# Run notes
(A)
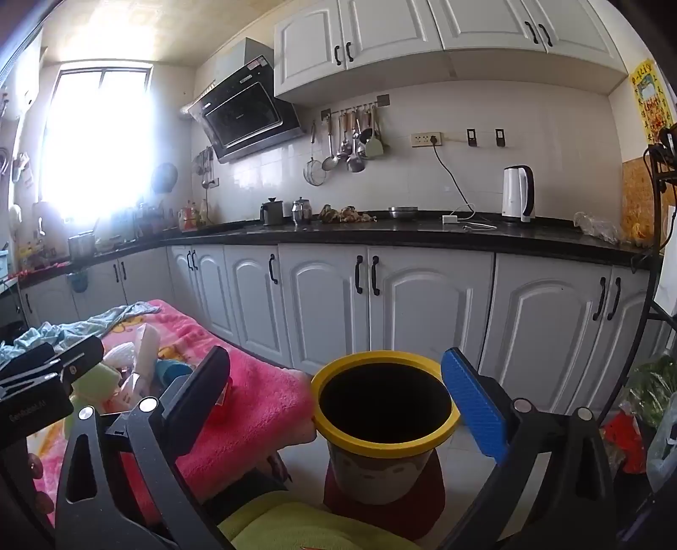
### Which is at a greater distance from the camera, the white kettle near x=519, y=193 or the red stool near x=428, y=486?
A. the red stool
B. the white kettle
B

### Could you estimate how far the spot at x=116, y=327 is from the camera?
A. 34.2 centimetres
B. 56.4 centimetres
B

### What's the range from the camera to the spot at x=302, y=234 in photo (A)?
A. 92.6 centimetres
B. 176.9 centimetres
A

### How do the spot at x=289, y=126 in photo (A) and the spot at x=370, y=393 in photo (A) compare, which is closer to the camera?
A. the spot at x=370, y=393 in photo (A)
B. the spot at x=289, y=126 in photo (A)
A

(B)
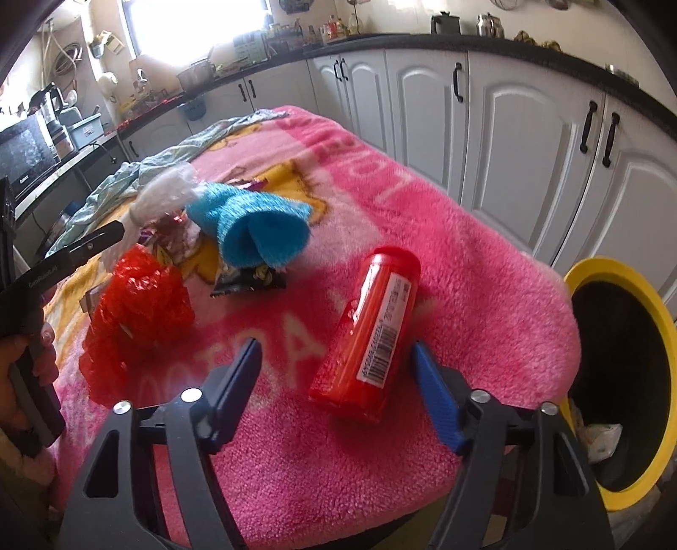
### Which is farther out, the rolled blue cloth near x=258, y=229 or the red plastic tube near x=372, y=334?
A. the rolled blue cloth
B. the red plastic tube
A

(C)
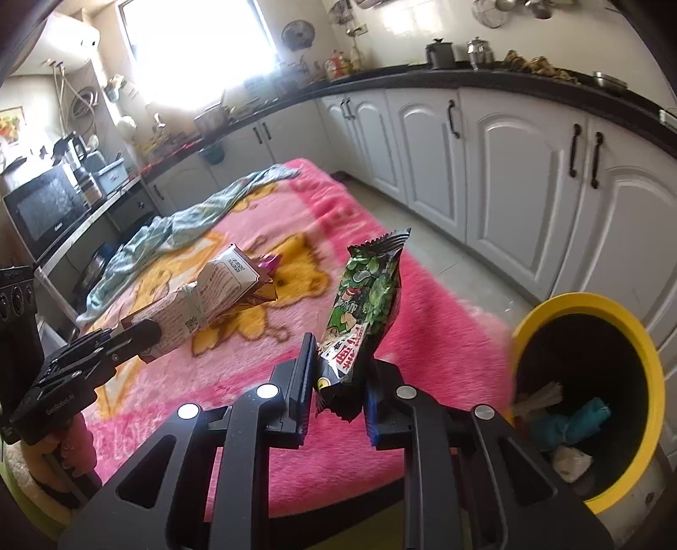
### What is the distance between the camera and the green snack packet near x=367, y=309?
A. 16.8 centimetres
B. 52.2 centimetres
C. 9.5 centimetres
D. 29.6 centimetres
C

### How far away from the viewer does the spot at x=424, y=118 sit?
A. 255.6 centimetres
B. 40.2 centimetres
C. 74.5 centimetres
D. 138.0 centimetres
C

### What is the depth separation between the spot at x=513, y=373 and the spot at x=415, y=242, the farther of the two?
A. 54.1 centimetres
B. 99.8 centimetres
B

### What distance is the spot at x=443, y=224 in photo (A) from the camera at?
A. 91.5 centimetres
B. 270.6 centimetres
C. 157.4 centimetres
A

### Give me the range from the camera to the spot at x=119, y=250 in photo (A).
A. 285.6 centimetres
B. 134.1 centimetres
B

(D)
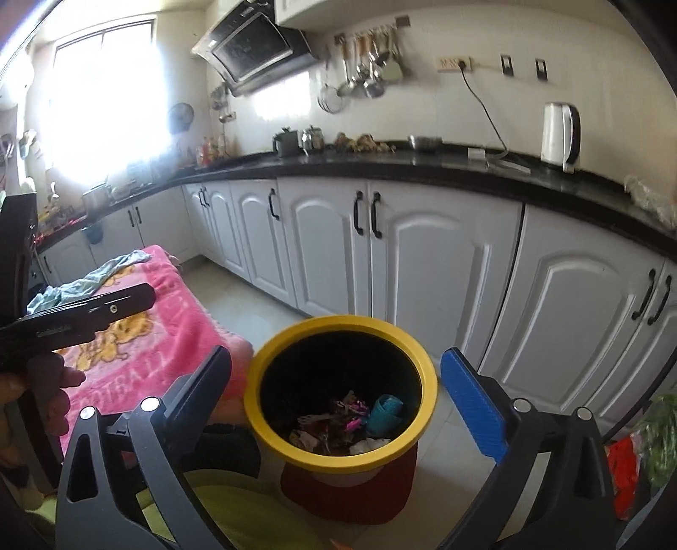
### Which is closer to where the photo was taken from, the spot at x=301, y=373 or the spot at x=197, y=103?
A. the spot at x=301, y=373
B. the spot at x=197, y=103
A

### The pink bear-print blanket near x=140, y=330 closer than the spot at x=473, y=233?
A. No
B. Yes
B

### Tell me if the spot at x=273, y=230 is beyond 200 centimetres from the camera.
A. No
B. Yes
A

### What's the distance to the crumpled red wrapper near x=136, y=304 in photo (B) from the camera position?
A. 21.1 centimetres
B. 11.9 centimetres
B

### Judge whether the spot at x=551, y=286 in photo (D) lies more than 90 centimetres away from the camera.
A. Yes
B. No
B

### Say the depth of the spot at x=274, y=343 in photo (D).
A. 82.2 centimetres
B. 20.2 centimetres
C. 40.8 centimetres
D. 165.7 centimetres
C

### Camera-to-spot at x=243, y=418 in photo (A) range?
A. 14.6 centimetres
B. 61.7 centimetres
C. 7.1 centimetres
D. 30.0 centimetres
D

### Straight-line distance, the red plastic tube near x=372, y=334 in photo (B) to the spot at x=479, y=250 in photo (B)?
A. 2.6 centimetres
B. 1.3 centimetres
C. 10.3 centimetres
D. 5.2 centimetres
C

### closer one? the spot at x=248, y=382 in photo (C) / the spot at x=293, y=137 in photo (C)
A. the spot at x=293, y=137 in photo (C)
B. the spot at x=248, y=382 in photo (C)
B

